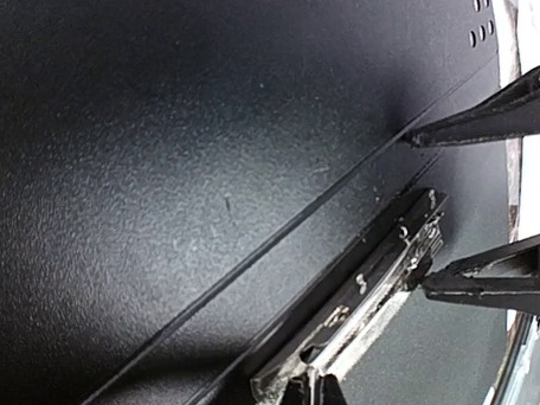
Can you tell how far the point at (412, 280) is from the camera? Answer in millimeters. 141 mm
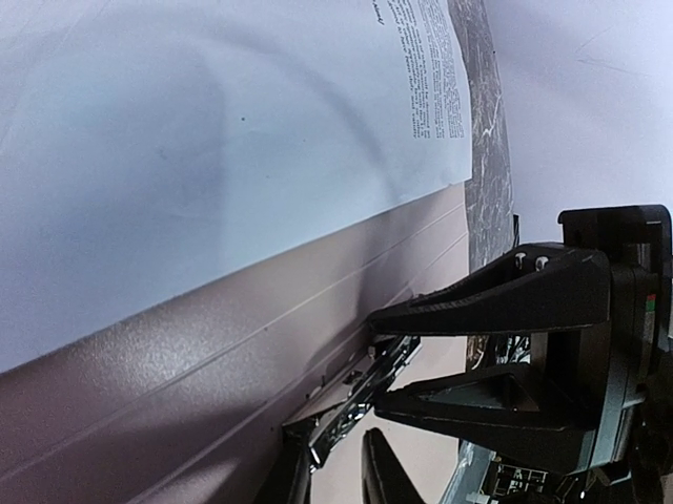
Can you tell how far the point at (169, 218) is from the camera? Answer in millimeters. 62 mm
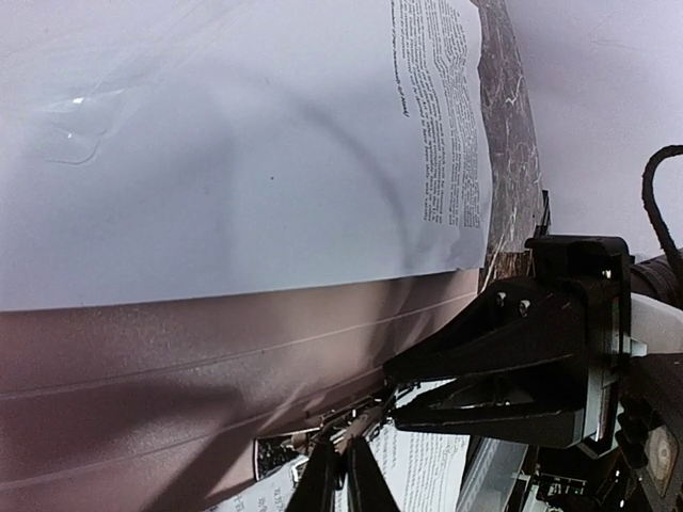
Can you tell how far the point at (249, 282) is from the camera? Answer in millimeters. 96 mm
